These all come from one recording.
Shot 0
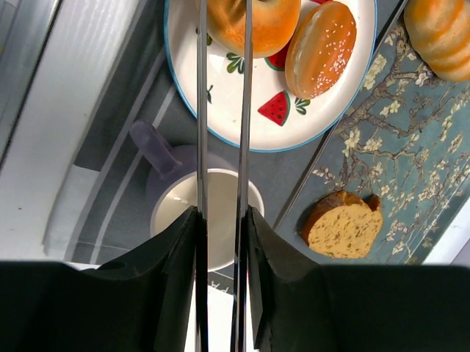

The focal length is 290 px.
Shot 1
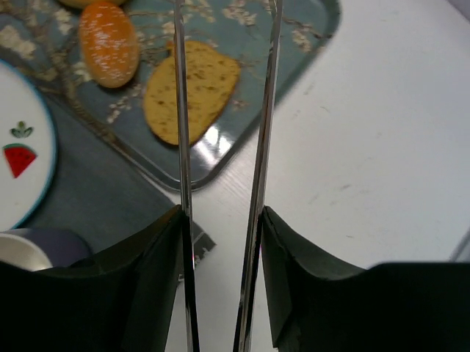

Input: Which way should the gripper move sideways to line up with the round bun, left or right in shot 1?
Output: Left
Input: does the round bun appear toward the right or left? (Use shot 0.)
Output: Right
